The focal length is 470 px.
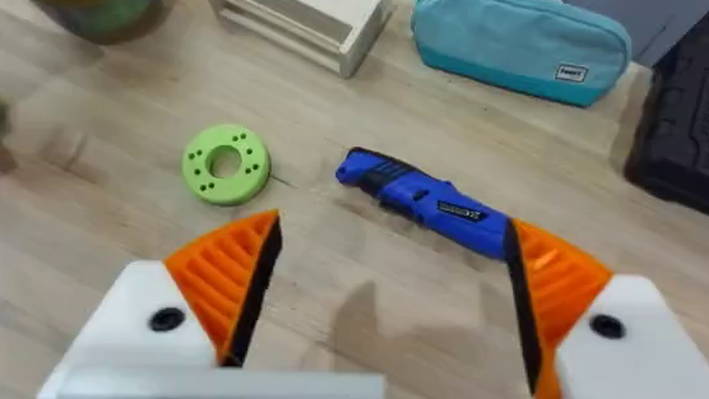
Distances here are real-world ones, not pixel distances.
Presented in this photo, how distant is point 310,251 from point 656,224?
374 millimetres

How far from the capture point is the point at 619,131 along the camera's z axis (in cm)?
52.2

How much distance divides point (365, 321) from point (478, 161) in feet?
0.703

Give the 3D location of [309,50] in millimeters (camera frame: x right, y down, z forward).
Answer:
(-52, -174, 545)

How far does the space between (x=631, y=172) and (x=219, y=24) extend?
50.1 cm

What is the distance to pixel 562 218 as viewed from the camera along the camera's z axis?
0.495 meters

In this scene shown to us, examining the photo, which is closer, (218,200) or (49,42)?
(218,200)

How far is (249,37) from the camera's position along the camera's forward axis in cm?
56.2

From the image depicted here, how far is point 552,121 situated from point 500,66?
8.9cm

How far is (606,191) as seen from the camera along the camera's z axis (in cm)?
50.3

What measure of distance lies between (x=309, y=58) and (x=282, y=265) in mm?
243

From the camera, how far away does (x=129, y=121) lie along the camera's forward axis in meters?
0.535

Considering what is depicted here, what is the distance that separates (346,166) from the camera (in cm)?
48.0

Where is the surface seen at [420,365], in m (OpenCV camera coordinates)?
(0.065, 0.164, 0.458)

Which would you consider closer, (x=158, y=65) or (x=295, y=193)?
(x=295, y=193)

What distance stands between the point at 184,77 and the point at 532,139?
407 millimetres

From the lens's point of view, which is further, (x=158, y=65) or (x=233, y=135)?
(x=158, y=65)

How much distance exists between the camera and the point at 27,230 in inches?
19.79

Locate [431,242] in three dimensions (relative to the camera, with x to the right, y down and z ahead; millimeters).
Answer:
(82, 46, 491)

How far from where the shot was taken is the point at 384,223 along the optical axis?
497 mm

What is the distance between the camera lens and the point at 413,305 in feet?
1.555
